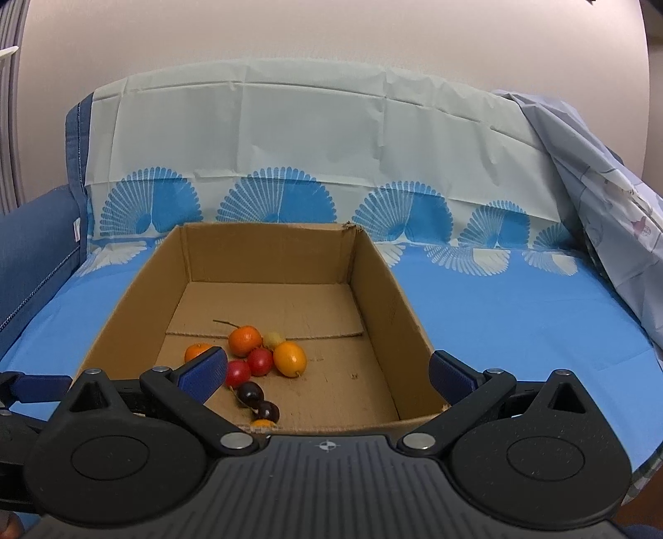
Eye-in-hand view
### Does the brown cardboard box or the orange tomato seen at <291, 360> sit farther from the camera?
the brown cardboard box

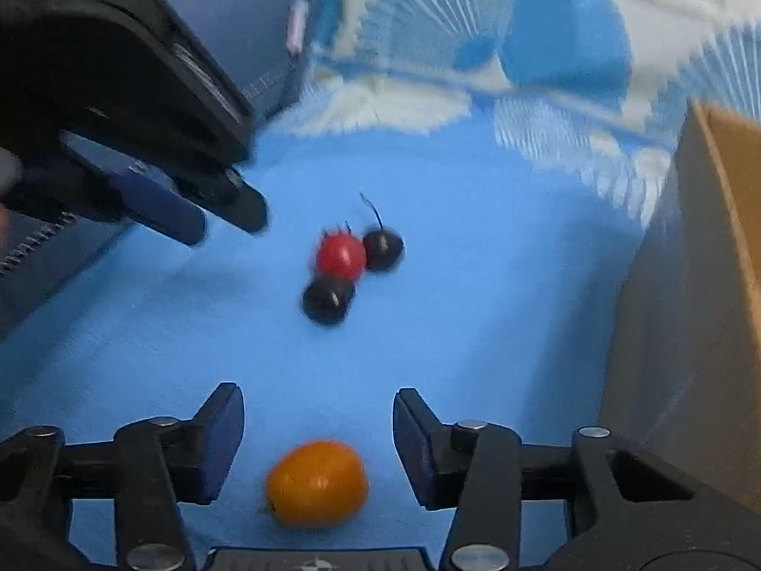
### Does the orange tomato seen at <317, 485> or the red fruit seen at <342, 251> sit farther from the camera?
the red fruit

